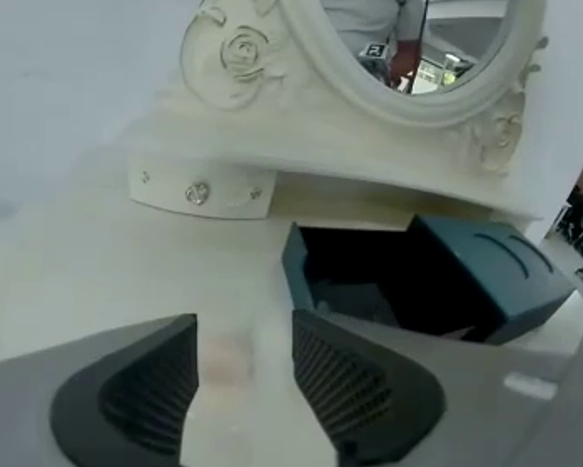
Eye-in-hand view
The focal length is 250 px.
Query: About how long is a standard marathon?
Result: about 42 kilometres
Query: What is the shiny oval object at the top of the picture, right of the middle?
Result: mirror
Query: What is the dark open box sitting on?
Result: a white tabletop
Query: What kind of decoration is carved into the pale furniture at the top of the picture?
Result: It has raised, carved roses on it.
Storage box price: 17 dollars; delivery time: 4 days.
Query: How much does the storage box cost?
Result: The storage box costs 17 dollars.
Query: From where this photo was taken, how far away is the box @ (381,272), in meters? Round it.
Result: Estimated at 0.31 m.
Query: What distance is the point at (161,0) from the camera at, in meters? Round it.
Result: I'd say 0.21 m.
